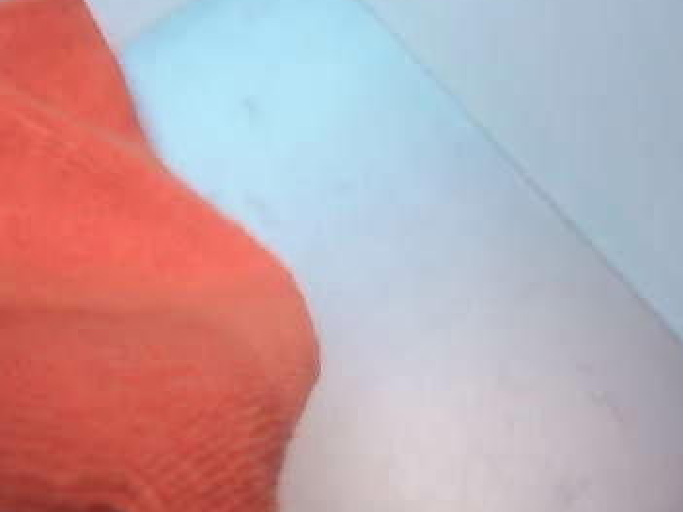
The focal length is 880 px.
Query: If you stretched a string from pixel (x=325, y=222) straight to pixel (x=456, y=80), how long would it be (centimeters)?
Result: 7.5 cm.
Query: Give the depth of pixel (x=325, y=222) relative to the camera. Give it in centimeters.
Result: 26.9 cm.
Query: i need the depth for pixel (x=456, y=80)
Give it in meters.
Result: 0.305 m.
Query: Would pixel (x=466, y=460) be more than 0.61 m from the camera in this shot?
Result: Nope.
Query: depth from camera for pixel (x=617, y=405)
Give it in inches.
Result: 10.4 in.
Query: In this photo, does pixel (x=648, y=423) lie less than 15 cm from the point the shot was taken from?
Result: Nope.
